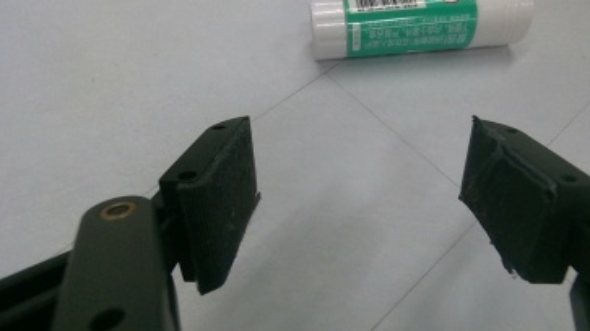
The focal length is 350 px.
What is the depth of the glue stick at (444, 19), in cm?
15.1
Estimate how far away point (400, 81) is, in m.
0.161
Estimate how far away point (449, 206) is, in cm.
13.4
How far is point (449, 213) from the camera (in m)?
0.132
